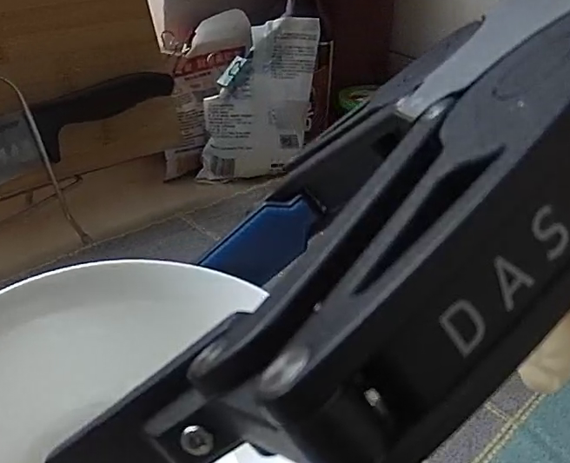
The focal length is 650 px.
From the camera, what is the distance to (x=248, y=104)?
60.0 cm

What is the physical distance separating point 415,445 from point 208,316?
0.12 metres

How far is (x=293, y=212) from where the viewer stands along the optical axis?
18.5cm

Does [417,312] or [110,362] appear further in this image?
[110,362]

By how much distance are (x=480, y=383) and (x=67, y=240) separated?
470 mm

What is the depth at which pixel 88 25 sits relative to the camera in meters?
0.49

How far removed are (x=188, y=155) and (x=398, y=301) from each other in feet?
1.85

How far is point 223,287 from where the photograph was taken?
18.2 cm

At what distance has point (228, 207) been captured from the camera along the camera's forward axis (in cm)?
56.8

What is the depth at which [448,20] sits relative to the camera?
691 millimetres

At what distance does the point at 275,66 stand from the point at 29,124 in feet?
0.82

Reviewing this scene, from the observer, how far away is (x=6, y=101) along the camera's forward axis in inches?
16.97

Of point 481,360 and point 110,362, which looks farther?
point 110,362

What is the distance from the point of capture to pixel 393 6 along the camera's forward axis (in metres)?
0.70

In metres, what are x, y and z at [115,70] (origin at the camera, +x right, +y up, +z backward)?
(-0.133, 0.134, -0.508)

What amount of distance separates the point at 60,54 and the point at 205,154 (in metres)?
0.18

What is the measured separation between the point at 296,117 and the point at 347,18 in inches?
5.47

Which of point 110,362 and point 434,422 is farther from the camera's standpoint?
point 110,362

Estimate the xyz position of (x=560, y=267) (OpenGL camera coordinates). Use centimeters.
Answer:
(2.9, -0.3, -6.5)

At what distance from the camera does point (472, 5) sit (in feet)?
2.19

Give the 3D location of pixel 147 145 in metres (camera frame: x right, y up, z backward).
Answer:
(-0.113, 0.073, -0.532)
